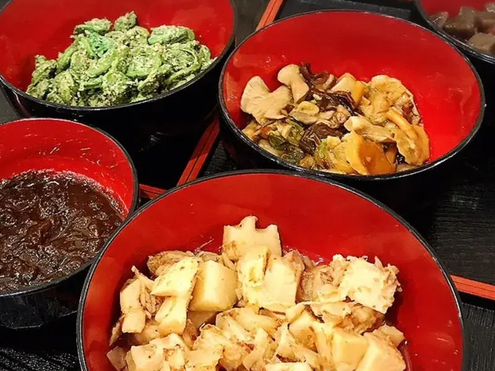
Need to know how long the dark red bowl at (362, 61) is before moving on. 0.183 m.
